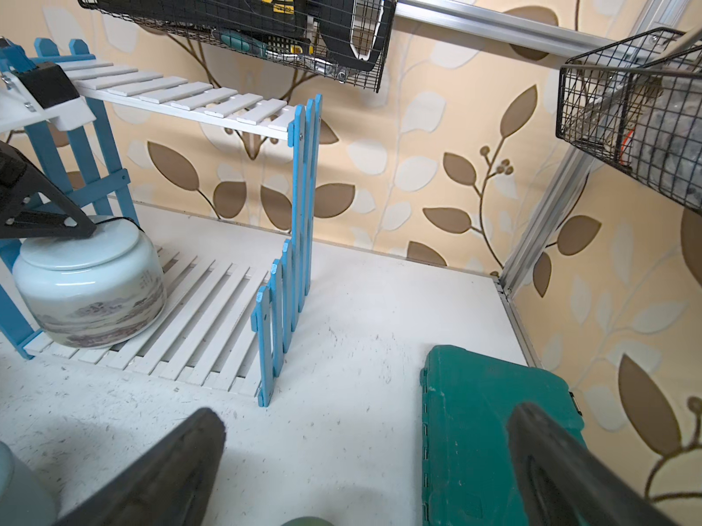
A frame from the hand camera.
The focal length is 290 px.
[request] Should the hand be moved left or right to match up with the green case seen at (475, 386)? Return JSON.
[reply] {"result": "right"}
[request] Moving forward 30 centimetres along where it's aimed, does the hand stay short of the green case seen at (475, 386)? Return JSON.
[reply] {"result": false}
